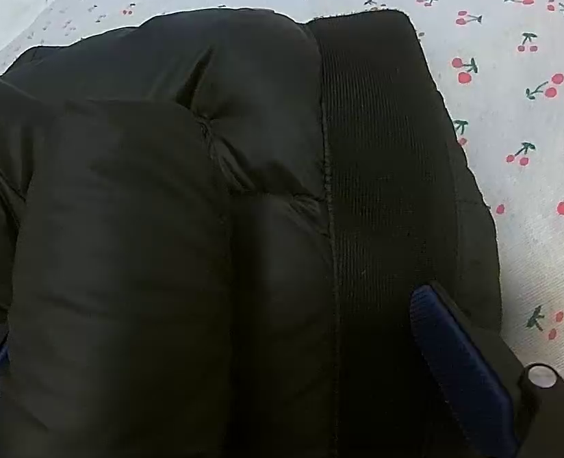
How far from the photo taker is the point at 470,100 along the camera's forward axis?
0.544 feet

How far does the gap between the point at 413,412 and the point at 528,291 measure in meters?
0.058

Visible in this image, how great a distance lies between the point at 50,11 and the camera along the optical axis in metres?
0.405

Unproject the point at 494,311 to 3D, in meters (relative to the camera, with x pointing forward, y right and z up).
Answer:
(0.114, 0.064, -0.026)

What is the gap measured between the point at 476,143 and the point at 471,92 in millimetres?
28

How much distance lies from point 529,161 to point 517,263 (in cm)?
4.1

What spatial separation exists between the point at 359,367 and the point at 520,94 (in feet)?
0.433

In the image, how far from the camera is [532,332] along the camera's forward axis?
11.7cm

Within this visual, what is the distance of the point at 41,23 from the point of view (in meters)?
0.402

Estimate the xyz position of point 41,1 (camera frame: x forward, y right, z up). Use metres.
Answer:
(0.452, -0.332, 0.308)

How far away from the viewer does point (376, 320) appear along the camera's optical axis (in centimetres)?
11.5

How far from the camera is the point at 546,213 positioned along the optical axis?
5.12 inches

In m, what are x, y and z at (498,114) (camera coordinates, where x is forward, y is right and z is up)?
(0.157, 0.093, 0.044)

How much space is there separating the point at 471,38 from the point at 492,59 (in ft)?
0.058

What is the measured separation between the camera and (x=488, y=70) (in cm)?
16.7

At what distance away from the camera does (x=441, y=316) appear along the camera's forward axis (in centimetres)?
9.7

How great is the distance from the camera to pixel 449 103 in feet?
0.559
